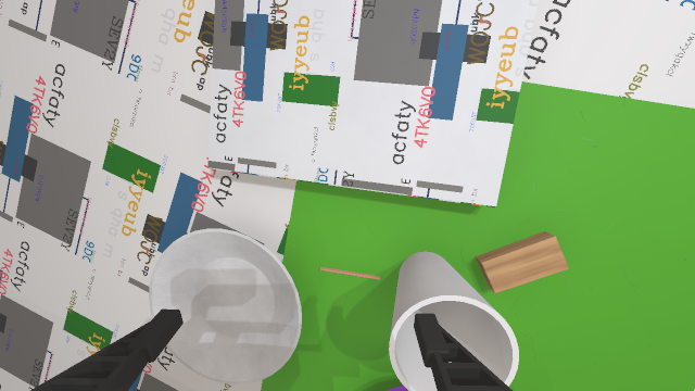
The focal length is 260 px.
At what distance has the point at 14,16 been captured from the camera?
25.9 centimetres

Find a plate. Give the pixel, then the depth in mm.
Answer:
(227,305), 259 mm

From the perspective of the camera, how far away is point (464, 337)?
0.581 feet

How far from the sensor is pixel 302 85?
20.2cm

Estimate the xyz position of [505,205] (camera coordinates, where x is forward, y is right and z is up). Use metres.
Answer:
(0.214, 0.129, -0.008)

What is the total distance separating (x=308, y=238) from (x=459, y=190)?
0.135 m

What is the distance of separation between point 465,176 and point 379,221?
0.079 metres

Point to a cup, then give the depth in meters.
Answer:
(452,316), 0.199 meters

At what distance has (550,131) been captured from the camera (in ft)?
0.664

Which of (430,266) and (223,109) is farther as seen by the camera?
(223,109)

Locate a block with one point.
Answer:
(522, 262)

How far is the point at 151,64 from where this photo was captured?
244 millimetres

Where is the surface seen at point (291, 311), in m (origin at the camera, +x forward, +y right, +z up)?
(0.235, -0.050, -0.104)

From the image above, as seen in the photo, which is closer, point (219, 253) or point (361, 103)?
point (361, 103)

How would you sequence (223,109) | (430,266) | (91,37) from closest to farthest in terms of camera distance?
(430,266) → (223,109) → (91,37)

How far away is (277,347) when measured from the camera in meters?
0.244

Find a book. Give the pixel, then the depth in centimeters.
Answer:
[369, 92], 19.6 centimeters

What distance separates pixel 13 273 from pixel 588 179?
58.6cm

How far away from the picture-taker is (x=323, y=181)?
0.688ft

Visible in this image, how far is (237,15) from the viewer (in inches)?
7.99

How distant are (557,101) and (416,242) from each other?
153mm
